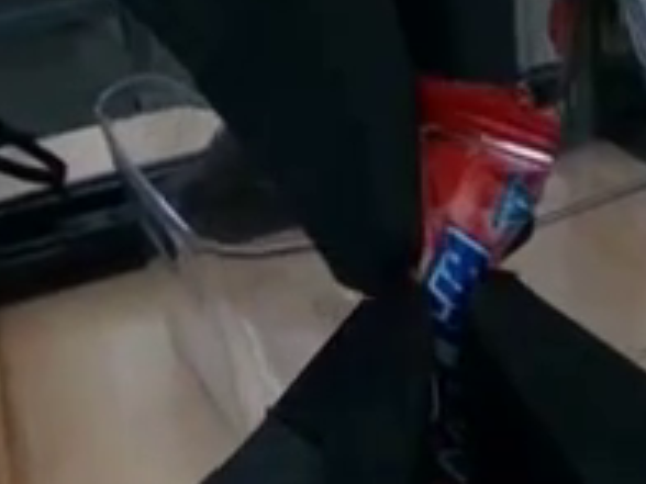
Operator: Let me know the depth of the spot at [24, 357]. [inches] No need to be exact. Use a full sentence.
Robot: The spot at [24, 357] sits 18 inches from the camera.
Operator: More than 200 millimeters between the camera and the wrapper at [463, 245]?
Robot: No
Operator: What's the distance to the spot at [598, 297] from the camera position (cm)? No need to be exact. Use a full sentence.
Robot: The z-distance from the camera to the spot at [598, 297] is 46 centimeters.
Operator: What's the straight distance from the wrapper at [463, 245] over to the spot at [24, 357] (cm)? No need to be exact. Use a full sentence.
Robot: From the wrapper at [463, 245] to the spot at [24, 357] it is 39 centimeters.
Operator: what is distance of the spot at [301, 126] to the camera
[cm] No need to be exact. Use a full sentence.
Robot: From the lens, the spot at [301, 126] is about 12 centimeters away.
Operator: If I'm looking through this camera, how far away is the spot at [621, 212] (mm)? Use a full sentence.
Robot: From the viewpoint of this photo, the spot at [621, 212] is 511 millimeters away.
